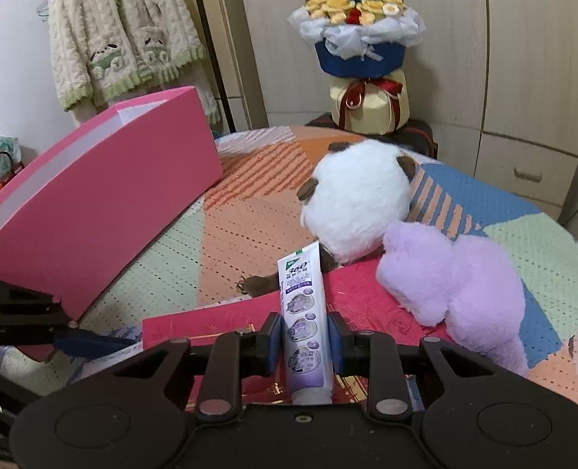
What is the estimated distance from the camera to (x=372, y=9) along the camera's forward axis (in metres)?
0.440

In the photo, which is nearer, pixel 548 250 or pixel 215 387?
pixel 215 387

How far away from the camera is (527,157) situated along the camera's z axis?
65.2 cm

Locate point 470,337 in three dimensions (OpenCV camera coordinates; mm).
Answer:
(99, 55, 135)

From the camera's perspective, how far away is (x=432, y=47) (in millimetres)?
608

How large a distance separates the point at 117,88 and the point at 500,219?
1.059 meters

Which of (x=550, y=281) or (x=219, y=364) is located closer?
(x=219, y=364)

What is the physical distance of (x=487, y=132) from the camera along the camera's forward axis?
68.2 cm

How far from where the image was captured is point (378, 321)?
0.514ft

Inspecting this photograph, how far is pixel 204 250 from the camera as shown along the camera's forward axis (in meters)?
0.252

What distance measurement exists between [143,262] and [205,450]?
245 mm

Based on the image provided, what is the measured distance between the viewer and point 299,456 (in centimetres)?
4.2

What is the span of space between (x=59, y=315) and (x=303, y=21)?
63.1 cm

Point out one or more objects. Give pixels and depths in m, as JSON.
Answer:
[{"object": "red card", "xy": [363, 303], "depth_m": 0.169}, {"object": "white plush", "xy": [354, 203], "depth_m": 0.182}, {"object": "purple plush", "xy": [459, 282], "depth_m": 0.142}, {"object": "knitted cardigan", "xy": [121, 42], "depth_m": 0.722}, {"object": "open pink box", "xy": [97, 219], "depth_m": 0.214}, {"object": "bouquet", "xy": [359, 51], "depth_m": 0.489}]

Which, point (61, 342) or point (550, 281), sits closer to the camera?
point (61, 342)

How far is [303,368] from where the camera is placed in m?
0.110

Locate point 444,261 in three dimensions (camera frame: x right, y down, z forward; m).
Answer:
(0.084, 0.014, 0.148)

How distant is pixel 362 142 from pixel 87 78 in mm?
962
